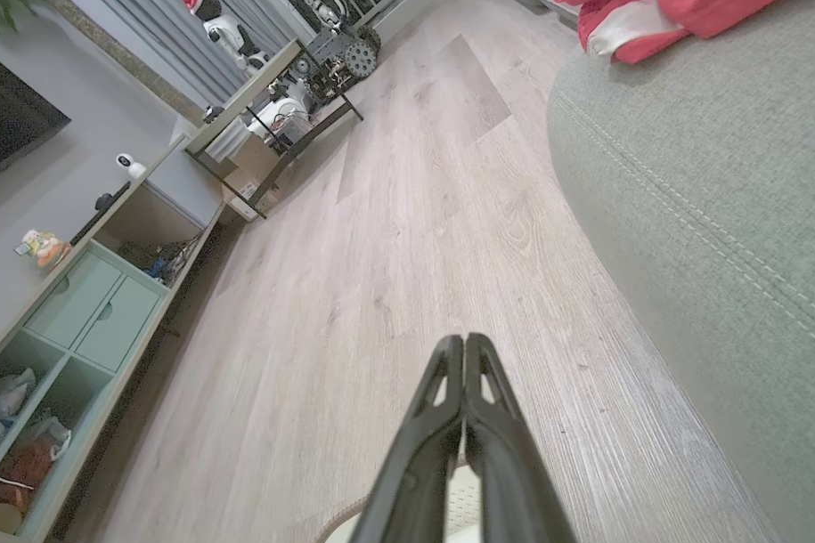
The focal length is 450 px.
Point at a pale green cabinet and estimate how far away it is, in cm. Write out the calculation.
Pixel: (79, 304)
Edge pixels: (56, 288), (90, 314)
Span in pixels = √((90 − 56)² + (314 − 288)²) = 43 px
Real span ≈ 13.4 cm
Distance from the camera = focal length × real span / span in pixels = 450 × 13.4 / 43 = 140.2 cm
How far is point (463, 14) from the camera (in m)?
2.467
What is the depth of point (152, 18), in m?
3.015
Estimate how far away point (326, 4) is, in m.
2.951
